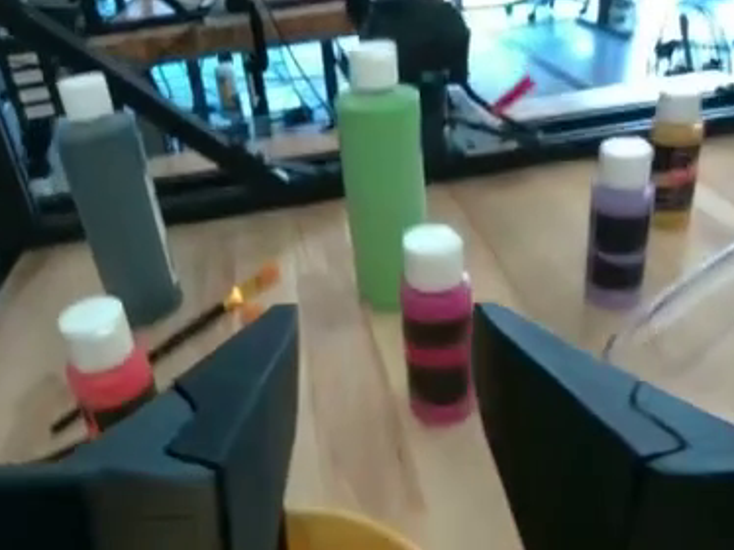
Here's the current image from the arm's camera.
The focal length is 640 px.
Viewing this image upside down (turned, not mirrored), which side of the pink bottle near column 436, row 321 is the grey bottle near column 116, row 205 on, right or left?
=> right
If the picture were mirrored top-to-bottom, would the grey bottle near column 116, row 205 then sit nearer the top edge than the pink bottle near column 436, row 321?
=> no
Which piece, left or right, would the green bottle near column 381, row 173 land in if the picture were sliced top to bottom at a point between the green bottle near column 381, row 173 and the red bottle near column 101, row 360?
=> right
